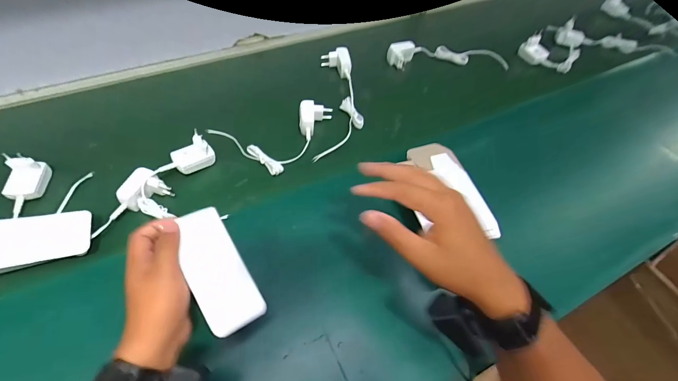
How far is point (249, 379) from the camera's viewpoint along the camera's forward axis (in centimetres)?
36.7

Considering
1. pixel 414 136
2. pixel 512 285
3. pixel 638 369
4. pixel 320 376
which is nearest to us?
pixel 512 285

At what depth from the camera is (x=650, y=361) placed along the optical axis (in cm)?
67.6

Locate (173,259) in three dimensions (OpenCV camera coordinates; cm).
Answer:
(-17.6, 7.4, 32.7)

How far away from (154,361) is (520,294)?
334mm

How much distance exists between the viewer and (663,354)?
638 millimetres

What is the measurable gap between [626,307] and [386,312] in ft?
2.132

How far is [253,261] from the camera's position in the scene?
423 millimetres

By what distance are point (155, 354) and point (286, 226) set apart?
8.66 inches

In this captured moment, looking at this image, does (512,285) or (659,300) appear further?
(659,300)

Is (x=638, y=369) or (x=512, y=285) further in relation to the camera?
(x=638, y=369)

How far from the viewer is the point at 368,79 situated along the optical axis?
702 millimetres

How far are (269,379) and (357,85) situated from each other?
577 mm

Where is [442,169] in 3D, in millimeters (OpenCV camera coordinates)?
(162, -33, 479)

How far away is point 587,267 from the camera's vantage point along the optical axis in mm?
709

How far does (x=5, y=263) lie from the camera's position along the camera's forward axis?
375 millimetres

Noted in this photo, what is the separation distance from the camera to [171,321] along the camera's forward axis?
302mm

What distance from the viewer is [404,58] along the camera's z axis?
71.1cm

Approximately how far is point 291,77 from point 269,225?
432mm

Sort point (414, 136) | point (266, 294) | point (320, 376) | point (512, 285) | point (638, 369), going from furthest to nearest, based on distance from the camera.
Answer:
1. point (638, 369)
2. point (414, 136)
3. point (266, 294)
4. point (320, 376)
5. point (512, 285)

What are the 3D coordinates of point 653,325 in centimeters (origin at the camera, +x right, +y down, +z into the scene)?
(65.3, 27.9, 63.7)

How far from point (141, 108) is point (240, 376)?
55.6 centimetres

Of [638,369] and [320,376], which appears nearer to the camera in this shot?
[320,376]
